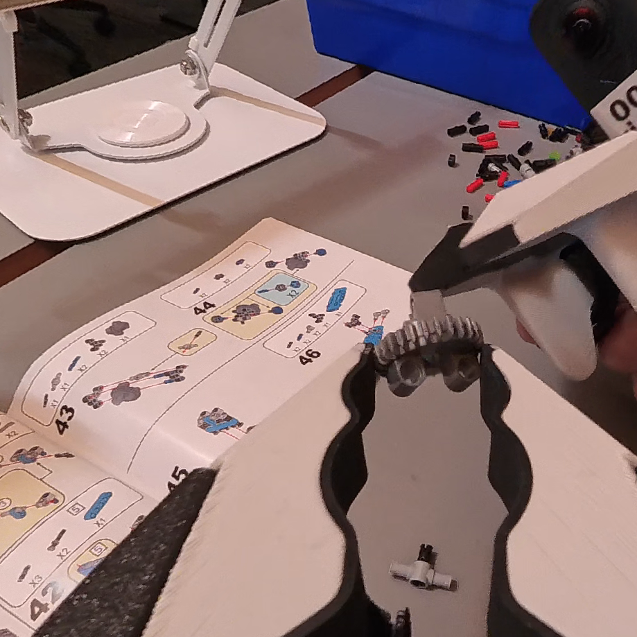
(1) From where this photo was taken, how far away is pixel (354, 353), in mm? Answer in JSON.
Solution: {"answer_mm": 128}
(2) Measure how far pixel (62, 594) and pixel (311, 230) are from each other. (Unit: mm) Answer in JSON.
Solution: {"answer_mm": 241}
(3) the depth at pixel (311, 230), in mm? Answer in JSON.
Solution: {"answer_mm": 371}
